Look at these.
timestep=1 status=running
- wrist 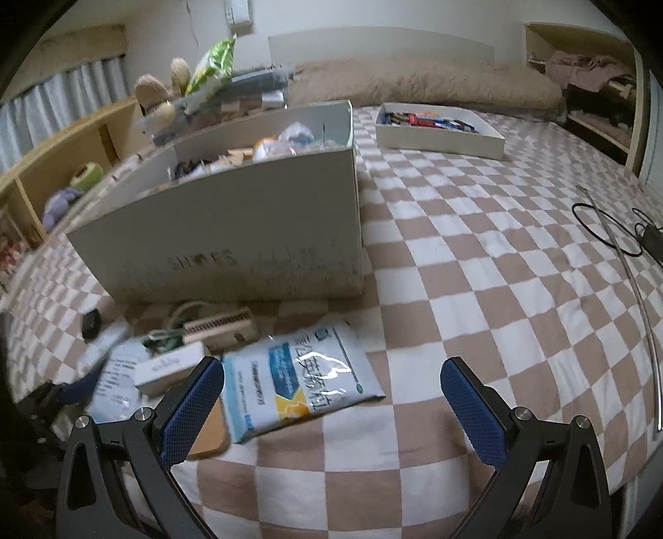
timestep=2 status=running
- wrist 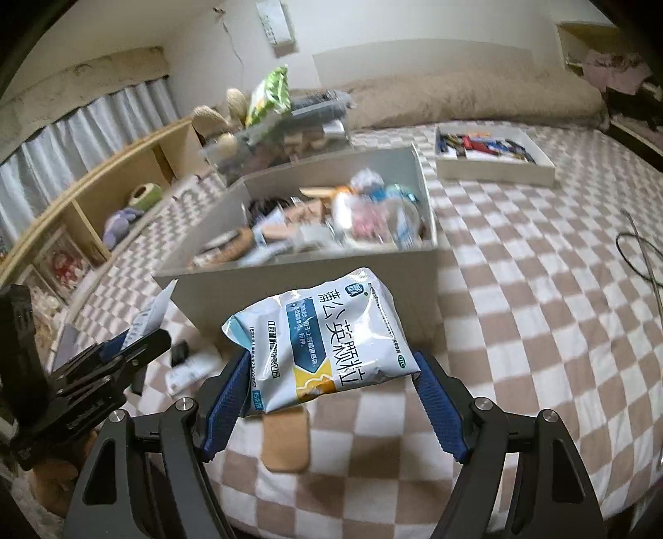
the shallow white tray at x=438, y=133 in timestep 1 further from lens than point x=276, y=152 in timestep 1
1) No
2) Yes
2) Yes
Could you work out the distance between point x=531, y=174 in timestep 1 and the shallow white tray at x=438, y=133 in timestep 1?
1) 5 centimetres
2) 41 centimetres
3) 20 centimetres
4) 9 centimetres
3) 20 centimetres
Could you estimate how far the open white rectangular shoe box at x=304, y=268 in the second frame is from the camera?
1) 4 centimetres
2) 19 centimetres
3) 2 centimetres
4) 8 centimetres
2) 19 centimetres
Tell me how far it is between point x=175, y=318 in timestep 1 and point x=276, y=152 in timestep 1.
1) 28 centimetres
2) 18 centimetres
2) 18 centimetres
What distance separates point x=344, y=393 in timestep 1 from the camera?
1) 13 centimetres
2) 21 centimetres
1) 13 centimetres
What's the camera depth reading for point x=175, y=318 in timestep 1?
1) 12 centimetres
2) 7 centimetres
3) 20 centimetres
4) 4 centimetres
3) 20 centimetres
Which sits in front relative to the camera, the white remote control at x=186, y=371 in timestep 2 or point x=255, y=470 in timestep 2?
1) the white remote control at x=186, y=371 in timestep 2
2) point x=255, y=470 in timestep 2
2) point x=255, y=470 in timestep 2
